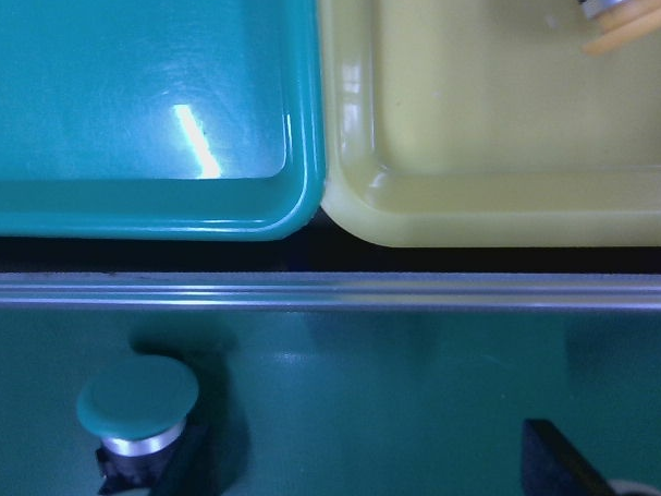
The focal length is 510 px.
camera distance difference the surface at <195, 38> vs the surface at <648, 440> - 0.038 metres
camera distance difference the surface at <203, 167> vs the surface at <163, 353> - 0.037 metres
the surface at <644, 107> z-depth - 0.196 metres
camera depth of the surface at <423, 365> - 0.175 metres
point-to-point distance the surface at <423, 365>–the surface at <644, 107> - 0.132 metres
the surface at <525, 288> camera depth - 0.173 metres
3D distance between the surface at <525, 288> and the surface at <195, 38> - 0.162 metres
